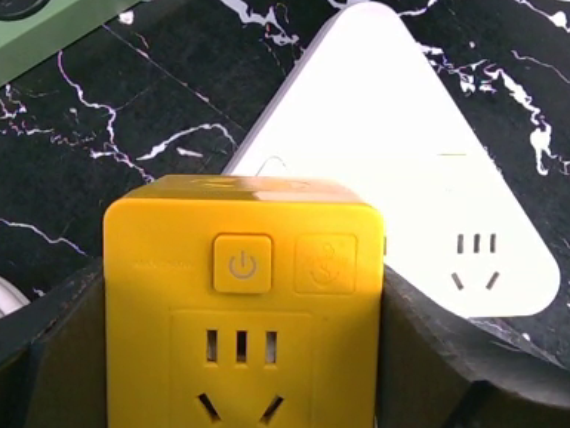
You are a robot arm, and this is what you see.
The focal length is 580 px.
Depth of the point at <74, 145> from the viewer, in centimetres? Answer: 23.7 centimetres.
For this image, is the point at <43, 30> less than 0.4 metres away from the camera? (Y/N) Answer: Y.
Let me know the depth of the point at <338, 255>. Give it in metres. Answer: 0.120 metres.
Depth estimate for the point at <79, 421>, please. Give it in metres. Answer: 0.107 metres.
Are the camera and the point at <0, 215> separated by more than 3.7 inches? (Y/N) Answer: Y.
